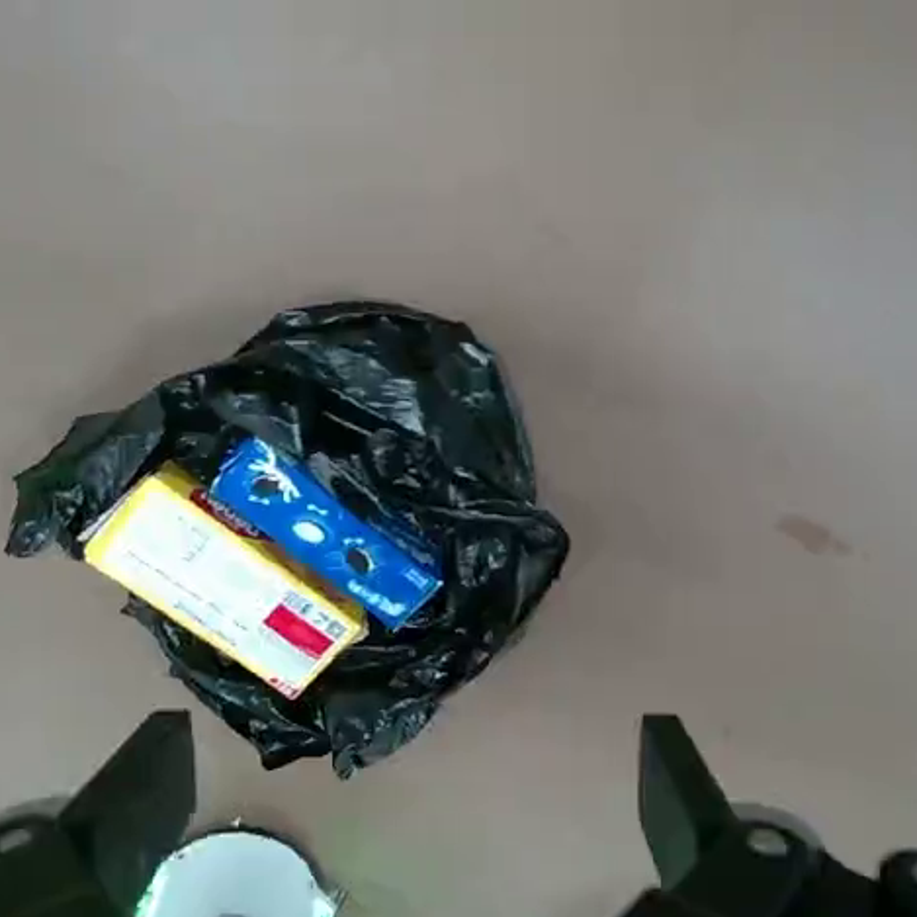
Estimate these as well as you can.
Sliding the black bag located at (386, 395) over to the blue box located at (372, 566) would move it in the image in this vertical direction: down.
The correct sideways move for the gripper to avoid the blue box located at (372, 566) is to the right.
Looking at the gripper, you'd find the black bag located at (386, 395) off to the left in this shot.
